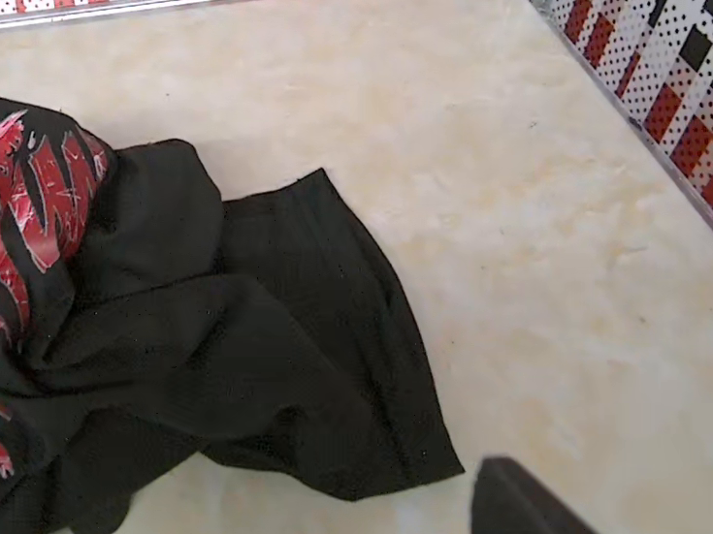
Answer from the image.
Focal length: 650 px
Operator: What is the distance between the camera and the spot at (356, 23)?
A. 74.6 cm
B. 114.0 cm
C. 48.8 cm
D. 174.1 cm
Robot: C
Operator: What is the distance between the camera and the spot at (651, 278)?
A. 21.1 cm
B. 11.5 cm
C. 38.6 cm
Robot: C
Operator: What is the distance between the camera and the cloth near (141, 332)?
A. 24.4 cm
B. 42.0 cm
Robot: A
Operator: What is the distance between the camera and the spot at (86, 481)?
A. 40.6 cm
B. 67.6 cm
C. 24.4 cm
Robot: C
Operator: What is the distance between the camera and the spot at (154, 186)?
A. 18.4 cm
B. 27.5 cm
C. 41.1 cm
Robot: B
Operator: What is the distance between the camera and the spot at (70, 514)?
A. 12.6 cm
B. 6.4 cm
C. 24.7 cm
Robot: C
